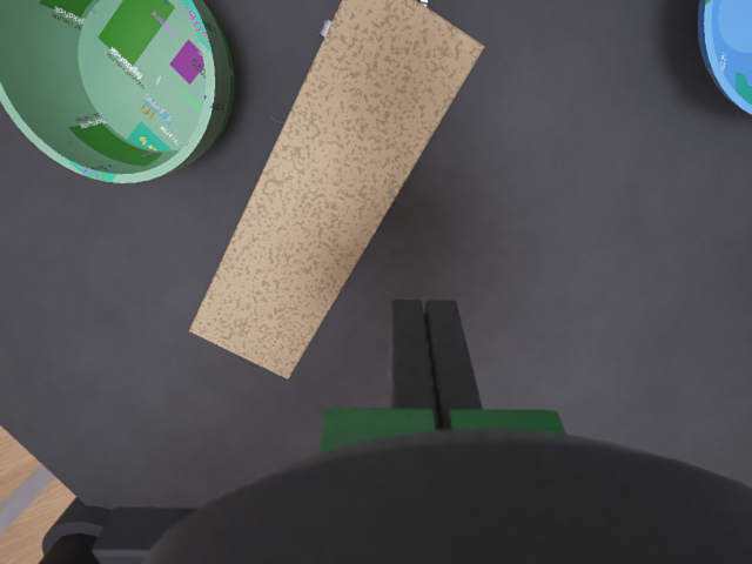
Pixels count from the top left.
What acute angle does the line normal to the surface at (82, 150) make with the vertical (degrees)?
86°

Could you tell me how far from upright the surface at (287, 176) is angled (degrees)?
90°

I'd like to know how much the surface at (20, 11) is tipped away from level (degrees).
86°

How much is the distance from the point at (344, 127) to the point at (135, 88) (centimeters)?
17.9 cm

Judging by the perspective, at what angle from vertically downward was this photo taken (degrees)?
21°

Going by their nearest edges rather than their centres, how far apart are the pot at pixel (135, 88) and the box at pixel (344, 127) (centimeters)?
4.6 cm

